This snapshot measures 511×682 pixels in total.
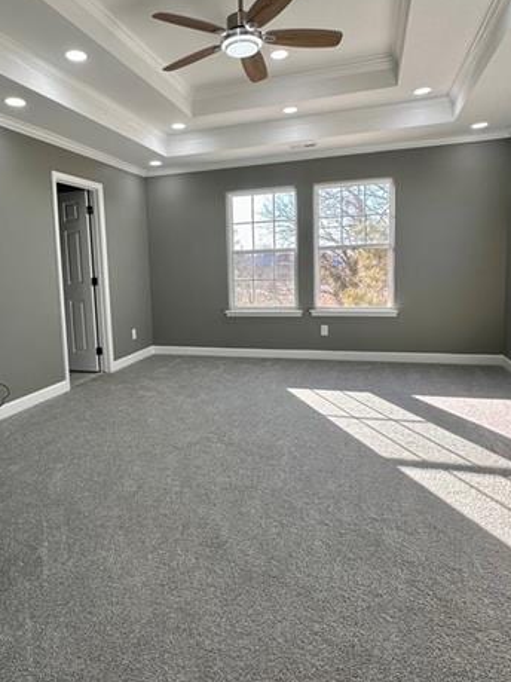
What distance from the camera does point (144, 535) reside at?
85.6 inches

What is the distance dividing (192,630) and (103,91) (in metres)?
3.88

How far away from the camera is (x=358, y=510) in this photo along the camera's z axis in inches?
95.1

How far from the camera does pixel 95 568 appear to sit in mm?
1935

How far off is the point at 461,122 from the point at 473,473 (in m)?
3.36

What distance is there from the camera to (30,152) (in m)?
3.98

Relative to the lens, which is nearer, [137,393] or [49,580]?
[49,580]

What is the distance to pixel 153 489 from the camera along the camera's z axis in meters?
2.61

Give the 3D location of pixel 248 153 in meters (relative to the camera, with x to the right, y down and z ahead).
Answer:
(-0.10, -2.20, 5.32)

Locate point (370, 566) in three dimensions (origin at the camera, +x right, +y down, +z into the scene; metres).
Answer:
(0.45, 0.90, 1.99)

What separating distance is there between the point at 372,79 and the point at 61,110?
8.77 feet

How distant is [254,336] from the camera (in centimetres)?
601

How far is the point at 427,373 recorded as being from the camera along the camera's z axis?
5.05 metres

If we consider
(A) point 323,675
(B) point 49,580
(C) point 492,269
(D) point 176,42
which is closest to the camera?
(A) point 323,675

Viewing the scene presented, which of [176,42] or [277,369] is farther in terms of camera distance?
[277,369]

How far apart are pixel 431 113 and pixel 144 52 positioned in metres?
2.78

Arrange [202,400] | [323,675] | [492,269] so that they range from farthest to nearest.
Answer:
[492,269] > [202,400] > [323,675]

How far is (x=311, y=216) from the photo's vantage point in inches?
219

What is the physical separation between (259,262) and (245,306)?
1.96ft

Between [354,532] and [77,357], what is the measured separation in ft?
13.6

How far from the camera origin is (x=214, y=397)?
14.3 ft

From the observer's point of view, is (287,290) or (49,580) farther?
(287,290)

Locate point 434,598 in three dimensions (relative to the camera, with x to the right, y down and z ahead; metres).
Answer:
(0.64, 0.92, 1.82)
